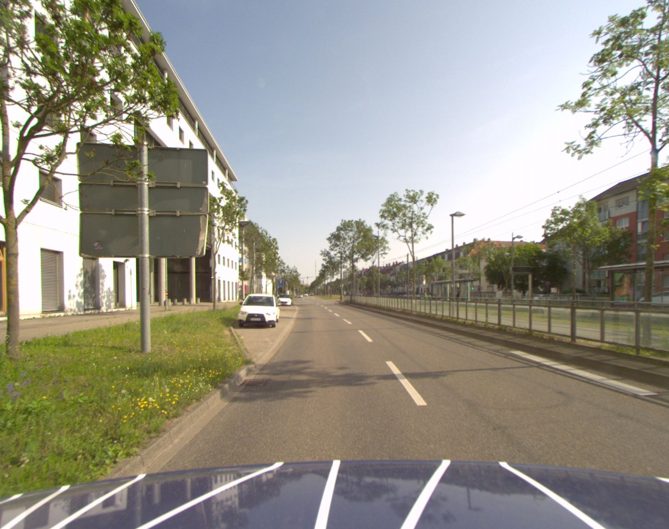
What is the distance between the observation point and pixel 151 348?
812 centimetres

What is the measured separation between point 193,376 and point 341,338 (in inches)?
263

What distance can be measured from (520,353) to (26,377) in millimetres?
9809

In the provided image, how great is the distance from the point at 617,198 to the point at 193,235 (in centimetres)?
5517

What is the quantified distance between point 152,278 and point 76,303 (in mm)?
21382

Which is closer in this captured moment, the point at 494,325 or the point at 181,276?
the point at 494,325

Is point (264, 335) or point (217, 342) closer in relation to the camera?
point (217, 342)

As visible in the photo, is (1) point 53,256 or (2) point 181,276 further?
(2) point 181,276

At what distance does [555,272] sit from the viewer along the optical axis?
55.9 meters

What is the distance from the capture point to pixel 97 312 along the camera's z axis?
18.1 meters

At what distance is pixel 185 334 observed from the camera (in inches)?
423

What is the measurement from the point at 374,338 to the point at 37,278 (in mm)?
14840

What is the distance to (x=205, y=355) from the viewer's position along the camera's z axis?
26.5 ft

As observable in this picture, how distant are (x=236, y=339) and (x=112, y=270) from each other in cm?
1332

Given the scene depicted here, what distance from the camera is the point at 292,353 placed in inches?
364

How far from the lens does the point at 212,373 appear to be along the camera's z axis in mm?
5753

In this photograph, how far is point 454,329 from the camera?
11874 mm

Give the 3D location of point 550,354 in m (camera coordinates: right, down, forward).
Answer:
(4.81, 2.01, 6.99)

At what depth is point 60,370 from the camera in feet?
18.4

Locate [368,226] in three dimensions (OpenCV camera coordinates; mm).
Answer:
(4886, -5319, 47171)

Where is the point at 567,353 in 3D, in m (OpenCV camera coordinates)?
(5.11, 1.96, 6.90)

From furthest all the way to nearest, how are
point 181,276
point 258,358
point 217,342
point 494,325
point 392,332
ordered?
point 181,276 > point 392,332 > point 494,325 > point 217,342 > point 258,358

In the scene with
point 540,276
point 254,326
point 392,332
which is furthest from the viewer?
point 540,276
